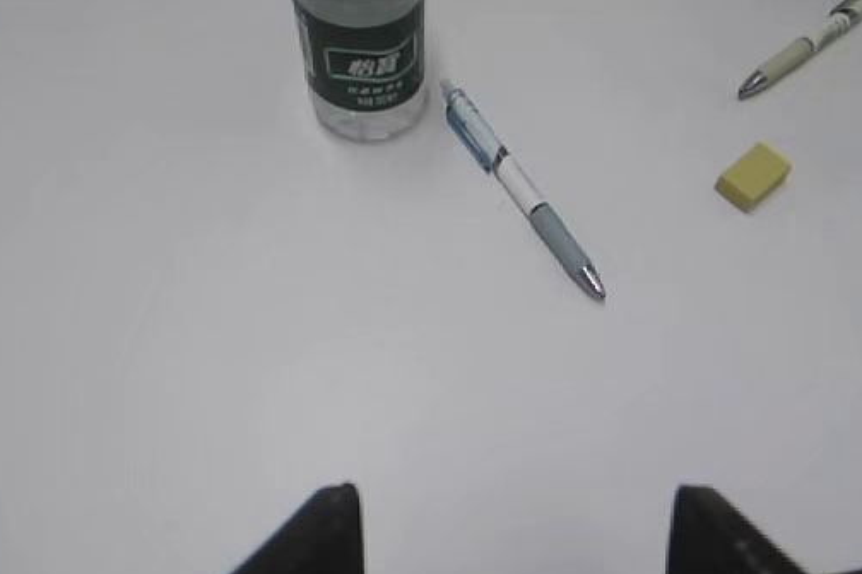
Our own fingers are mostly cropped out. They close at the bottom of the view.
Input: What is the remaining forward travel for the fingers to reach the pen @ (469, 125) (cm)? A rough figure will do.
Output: The along-axis distance from the fingertips to the pen @ (469, 125) works out to 33 cm.
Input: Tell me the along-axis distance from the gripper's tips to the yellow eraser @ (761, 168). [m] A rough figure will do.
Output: The fingertips would draw even with the yellow eraser @ (761, 168) after a forward move of 0.32 m.
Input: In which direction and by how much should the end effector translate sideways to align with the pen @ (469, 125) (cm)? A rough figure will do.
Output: Relative to the jaws, the side-to-side position of the pen @ (469, 125) is 2 cm left.
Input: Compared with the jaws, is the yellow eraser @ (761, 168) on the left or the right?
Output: To bring the tool in line with the yellow eraser @ (761, 168), nudge it right.
